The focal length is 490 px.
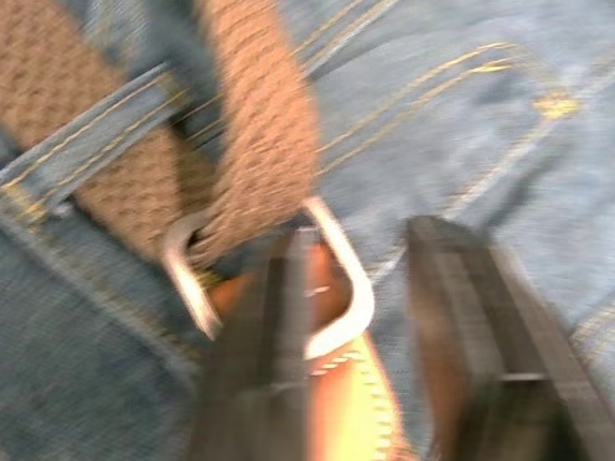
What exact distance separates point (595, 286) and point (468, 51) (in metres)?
0.105

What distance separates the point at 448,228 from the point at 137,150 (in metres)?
0.087

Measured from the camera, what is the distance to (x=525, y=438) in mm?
61

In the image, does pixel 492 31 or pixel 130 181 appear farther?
pixel 492 31

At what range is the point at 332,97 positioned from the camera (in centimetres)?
16.7

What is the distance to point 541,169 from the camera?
0.183 m

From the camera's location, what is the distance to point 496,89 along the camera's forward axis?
0.189 meters

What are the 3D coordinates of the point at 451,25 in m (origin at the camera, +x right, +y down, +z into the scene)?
(0.060, -0.085, 0.196)

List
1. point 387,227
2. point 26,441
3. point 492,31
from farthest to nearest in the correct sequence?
point 492,31, point 387,227, point 26,441

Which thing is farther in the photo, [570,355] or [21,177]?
[21,177]

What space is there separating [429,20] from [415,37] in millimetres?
13

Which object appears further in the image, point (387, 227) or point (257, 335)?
point (387, 227)

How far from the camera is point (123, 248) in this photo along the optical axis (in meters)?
0.128

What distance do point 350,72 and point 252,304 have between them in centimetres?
12.3

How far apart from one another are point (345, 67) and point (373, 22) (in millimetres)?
28

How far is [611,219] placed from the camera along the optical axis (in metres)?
0.187

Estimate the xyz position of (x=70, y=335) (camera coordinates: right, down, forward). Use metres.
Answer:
(-0.059, 0.026, 0.123)

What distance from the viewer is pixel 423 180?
165mm

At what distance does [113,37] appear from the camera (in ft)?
0.470

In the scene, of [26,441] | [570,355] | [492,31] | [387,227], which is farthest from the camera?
[492,31]

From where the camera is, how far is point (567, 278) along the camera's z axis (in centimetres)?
17.4

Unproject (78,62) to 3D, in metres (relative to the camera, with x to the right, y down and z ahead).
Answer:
(-0.064, -0.047, 0.136)
